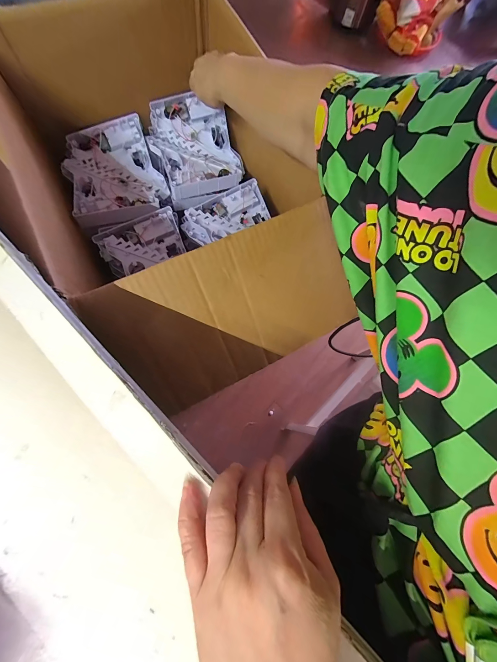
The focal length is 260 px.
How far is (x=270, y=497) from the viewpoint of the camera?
172 mm

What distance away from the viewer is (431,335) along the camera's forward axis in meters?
0.174

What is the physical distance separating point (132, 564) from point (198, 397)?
0.182 metres

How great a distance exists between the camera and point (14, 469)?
166 millimetres

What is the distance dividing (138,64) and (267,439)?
100.0 centimetres

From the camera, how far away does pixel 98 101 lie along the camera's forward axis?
54.8cm

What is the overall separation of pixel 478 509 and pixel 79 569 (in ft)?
0.810

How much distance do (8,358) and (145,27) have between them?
616mm

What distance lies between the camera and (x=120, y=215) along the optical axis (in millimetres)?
452

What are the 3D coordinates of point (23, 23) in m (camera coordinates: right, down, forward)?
(-0.365, -0.502, 0.422)

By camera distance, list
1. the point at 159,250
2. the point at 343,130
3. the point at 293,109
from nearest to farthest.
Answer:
the point at 343,130
the point at 293,109
the point at 159,250

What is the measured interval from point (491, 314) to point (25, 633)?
317mm

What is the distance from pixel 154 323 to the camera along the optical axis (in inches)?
11.08

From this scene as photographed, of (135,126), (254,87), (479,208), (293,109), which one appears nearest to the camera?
(479,208)

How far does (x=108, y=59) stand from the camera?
0.491m

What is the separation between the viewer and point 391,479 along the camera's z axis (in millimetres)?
242

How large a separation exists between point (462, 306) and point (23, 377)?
28.6 cm

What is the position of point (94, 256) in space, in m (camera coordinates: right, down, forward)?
(-0.259, -0.125, 0.437)

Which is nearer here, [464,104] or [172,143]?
[464,104]

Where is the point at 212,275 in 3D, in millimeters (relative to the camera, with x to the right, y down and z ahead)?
(-40, -61, 288)

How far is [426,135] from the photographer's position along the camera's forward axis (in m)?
0.163

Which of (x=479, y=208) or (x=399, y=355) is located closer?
(x=479, y=208)

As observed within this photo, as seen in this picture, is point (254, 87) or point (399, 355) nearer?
point (399, 355)
